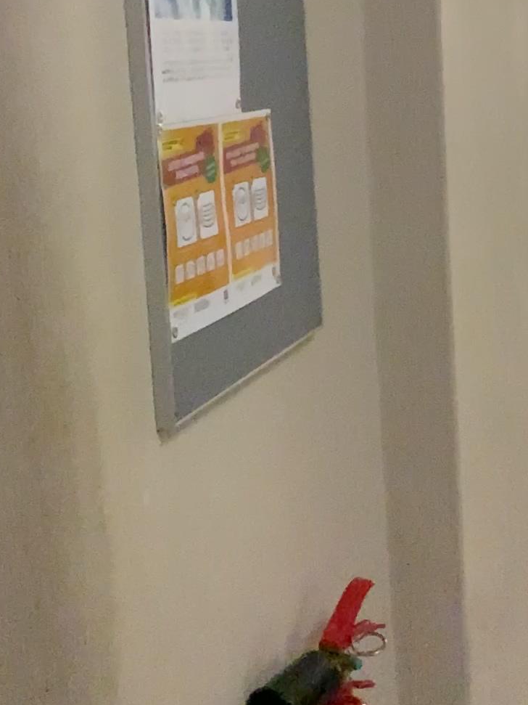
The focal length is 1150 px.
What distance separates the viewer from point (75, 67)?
37.8 inches

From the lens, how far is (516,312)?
87.4 inches

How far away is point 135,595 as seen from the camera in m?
1.11

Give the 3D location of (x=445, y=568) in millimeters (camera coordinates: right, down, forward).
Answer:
(284, 337, 1897)

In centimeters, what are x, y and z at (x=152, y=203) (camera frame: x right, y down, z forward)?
(-10, -14, 108)

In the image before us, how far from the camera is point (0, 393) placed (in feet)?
3.23

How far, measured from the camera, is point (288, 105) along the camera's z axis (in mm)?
1383

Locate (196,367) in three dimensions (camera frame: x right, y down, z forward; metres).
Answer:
(-0.07, 0.01, 1.18)

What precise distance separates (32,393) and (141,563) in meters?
0.22

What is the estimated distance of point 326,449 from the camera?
1.57 m

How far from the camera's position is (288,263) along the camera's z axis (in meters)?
1.39

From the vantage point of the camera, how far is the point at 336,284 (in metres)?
1.64

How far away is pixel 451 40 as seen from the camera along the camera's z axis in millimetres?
1824

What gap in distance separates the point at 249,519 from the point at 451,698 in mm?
745
